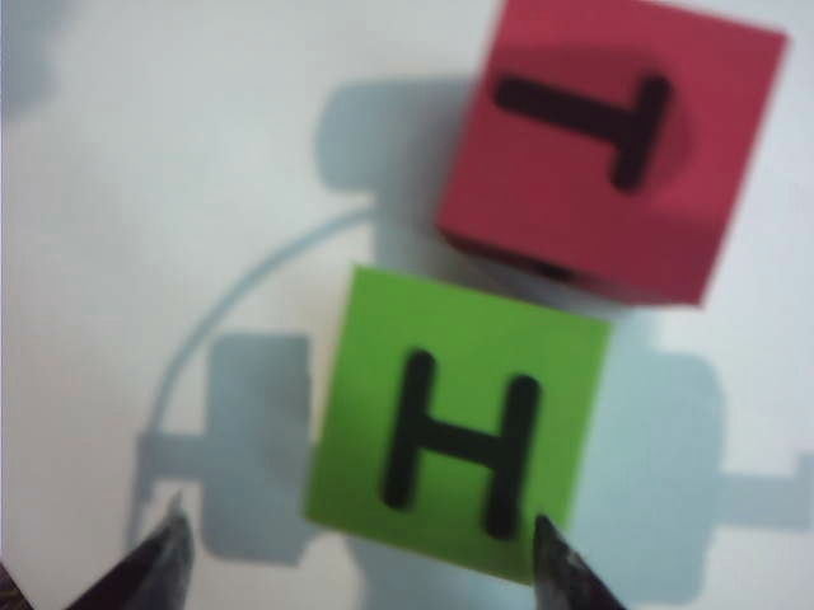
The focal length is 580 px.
To line the gripper up with the pinkish-red block near column 611, row 145, it needs to move 44mm right.
For the fingertips to be even with the pinkish-red block near column 611, row 145, the arm must advance 45mm.
